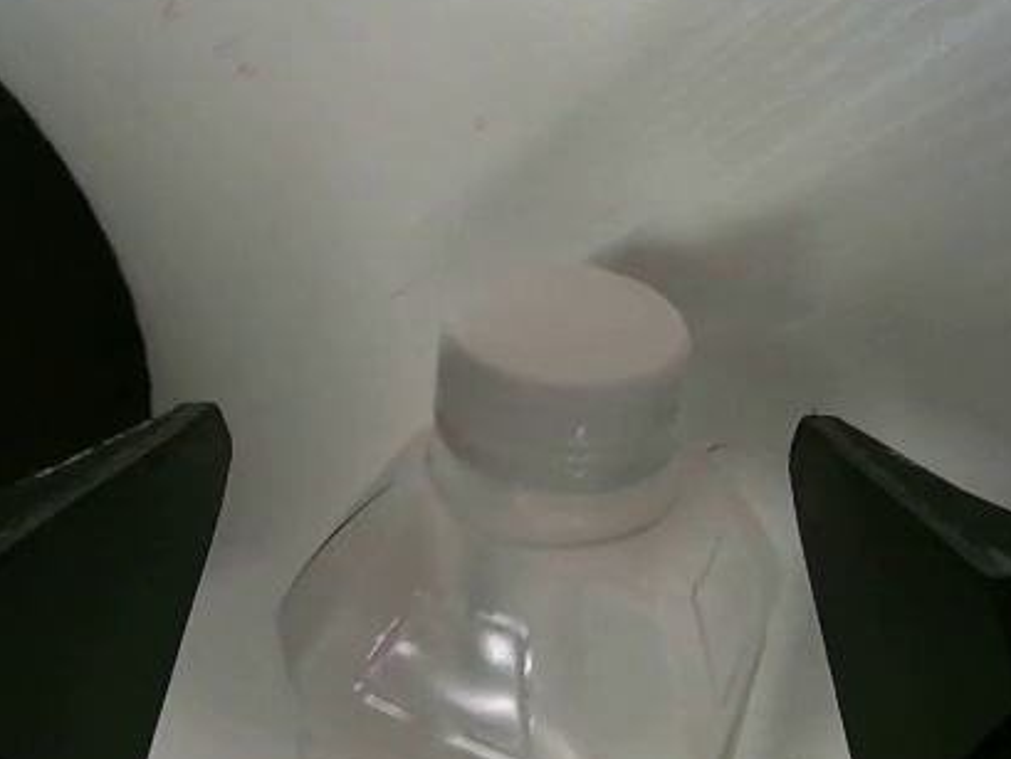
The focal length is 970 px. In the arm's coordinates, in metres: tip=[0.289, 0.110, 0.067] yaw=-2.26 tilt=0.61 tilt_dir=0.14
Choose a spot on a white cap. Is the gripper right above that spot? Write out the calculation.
White cap: pixel (562, 362)
Spot straight below the gripper: (526, 422)
Offset right in the image ≈ 0.001 m
Offset up in the image ≈ 0.006 m
Image right, in the arm's axes = (cos(yaw), sin(yaw)) = (cos(-2.26), sin(-2.26)) = (-0.636, -0.772)
Image up, in the arm's axes = (-sin(yaw), cos(yaw)) = (0.772, -0.636)
Move = offset right × image right + offset up × image up = 0.001 × (-0.636, -0.772) + 0.006 × (0.772, -0.636) = (0.004, -0.005) m
Goal = tip + move = (0.289, 0.110) + (0.004, -0.005) = (0.293, 0.105) m
Distance to move = √(0.004² + (-0.005)²) = 0.006 m
Lined up (within 0.02 m)? 0.006 < 0.02, so yes
